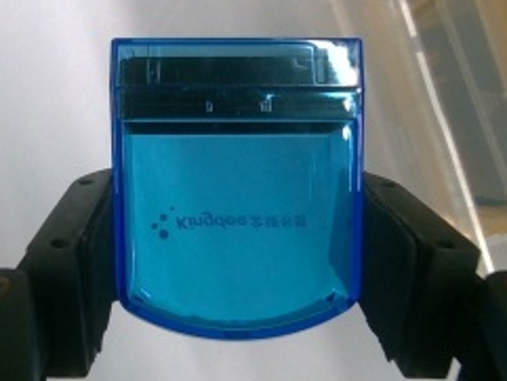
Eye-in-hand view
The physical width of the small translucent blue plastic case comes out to 0.05 m.
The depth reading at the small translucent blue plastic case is 0.09 m.
